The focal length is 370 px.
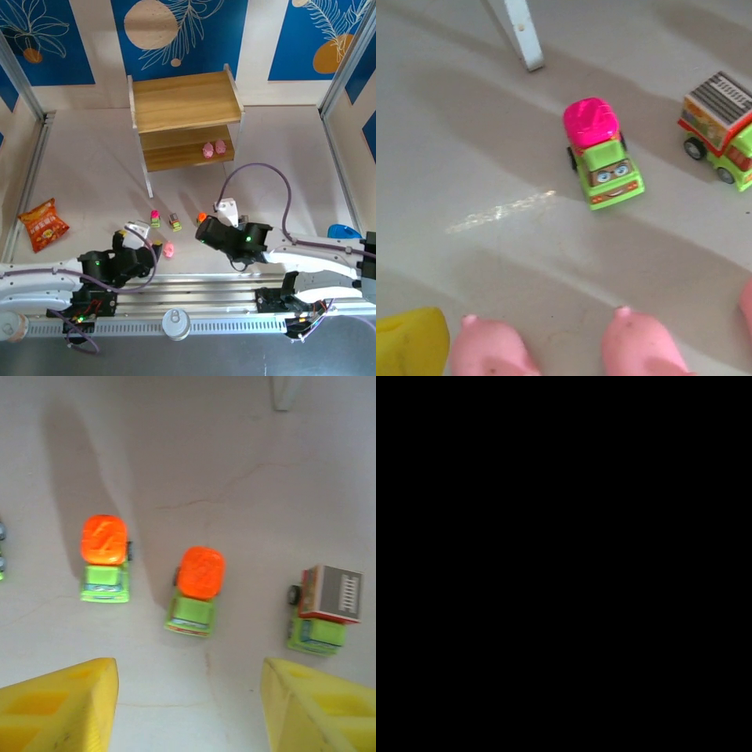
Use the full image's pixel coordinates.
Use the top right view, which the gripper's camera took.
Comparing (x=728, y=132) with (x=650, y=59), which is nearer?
(x=728, y=132)

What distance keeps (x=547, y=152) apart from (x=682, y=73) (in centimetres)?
9.9

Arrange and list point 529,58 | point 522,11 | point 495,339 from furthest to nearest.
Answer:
point 529,58, point 522,11, point 495,339

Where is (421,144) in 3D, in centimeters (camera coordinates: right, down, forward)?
(-8.5, -2.6, 23.2)

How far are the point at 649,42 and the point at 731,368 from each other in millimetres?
199

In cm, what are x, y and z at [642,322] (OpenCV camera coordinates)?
(3.1, 5.3, 14.3)

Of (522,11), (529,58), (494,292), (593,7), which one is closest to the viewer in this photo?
(494,292)

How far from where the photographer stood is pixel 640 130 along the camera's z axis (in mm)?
211

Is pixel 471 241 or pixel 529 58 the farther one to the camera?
pixel 529 58

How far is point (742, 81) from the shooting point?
0.709ft

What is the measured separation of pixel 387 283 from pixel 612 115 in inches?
5.49

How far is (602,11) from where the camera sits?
265 mm

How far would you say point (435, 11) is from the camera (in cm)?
29.4

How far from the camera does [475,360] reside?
144 mm

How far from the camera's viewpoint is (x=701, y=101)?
0.555ft

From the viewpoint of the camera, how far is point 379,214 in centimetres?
21.4

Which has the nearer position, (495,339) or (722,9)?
(495,339)

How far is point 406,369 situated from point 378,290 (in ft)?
0.413

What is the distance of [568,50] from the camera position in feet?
0.825

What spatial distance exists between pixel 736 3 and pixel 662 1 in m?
0.052

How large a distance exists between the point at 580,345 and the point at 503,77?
17.3 cm

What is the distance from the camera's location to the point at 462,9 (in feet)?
0.951

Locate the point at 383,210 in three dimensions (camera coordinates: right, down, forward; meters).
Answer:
(-0.099, 0.012, 0.214)
